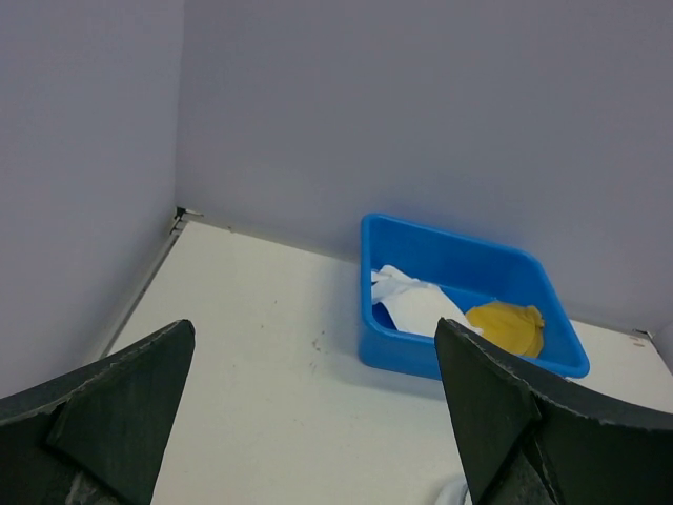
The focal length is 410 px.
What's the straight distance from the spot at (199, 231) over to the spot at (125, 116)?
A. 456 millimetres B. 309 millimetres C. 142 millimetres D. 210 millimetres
B
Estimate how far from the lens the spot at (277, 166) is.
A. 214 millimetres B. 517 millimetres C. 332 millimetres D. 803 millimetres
D
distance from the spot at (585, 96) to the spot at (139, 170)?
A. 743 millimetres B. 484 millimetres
A
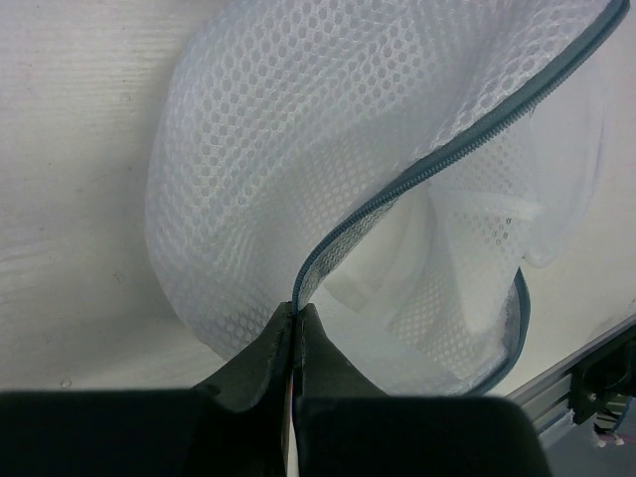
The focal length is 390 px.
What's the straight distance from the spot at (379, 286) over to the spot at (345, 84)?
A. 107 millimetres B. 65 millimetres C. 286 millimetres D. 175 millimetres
A
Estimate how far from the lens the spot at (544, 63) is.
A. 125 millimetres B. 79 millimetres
A
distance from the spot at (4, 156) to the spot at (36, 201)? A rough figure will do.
17 millimetres
